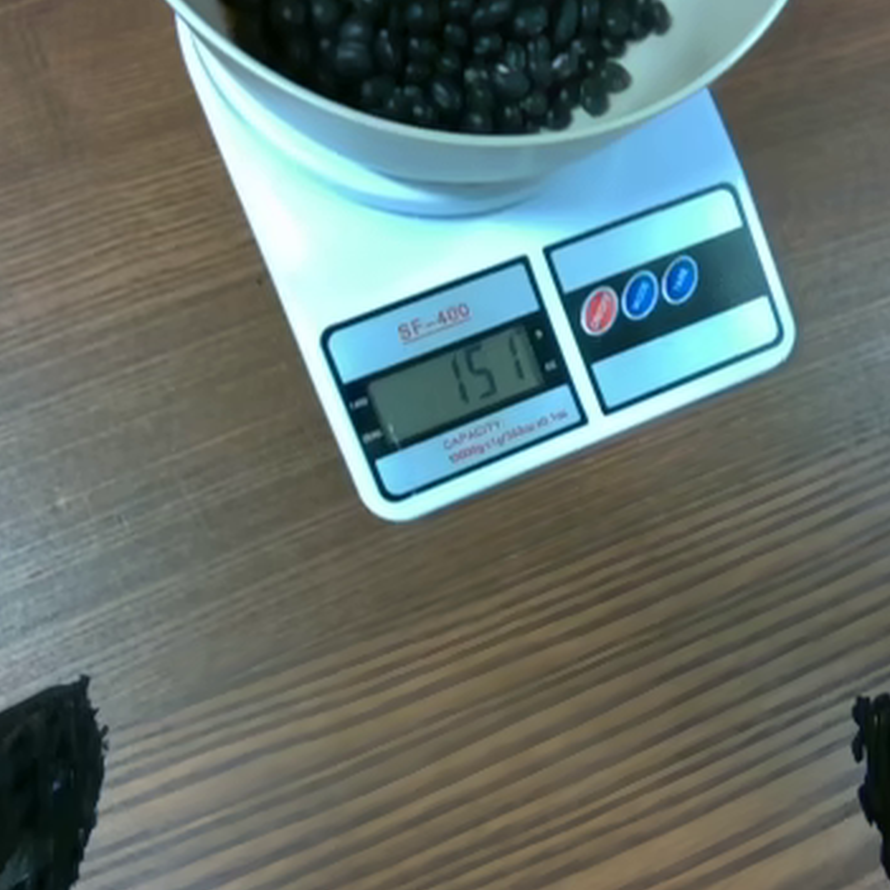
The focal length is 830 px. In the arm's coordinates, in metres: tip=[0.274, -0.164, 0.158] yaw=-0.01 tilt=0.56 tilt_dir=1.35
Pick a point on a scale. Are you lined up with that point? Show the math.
Scale: at (526, 341)
Going straight down, the gripper lands at: (427, 600)
Offset right in the image ≈ 0.027 m
Offset up in the image ≈ 0.080 m
Image right, in the arm's axes = (cos(yaw), sin(yaw)) = (cos(-0.01), sin(-0.01)) = (1.000, -0.010)
Image up, in the arm's axes = (-sin(yaw), cos(yaw)) = (0.010, 1.000)
Move = offset right * image right + offset up * image up = 0.027 * (1.000, -0.010) + 0.080 * (0.010, 1.000) = (0.028, 0.080) m
Target = tip + move = (0.274, -0.164) + (0.028, 0.080) = (0.302, -0.084) m
Length of the move = sqrt(0.028^2 + 0.080^2) = 0.085 m
Lined up (within 0.02 m)? 0.085 >= 0.02, so no
